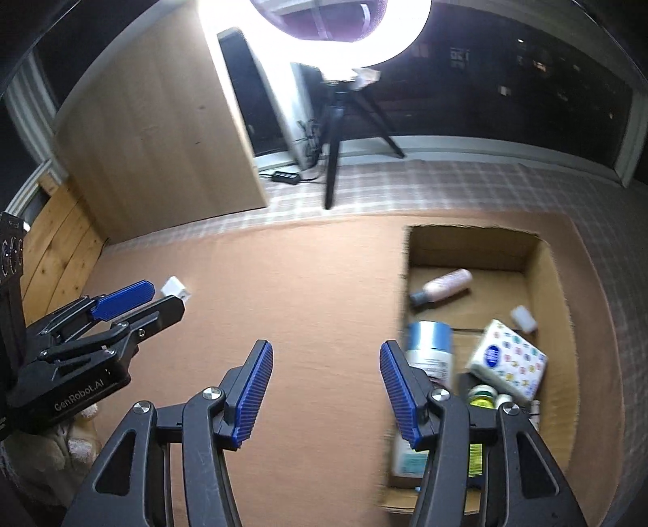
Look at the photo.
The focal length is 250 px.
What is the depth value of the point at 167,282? 0.346 meters
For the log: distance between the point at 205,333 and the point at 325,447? 0.213 meters
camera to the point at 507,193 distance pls 0.320 meters
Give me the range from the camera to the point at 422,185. 0.367 meters
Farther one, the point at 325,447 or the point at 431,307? The point at 431,307
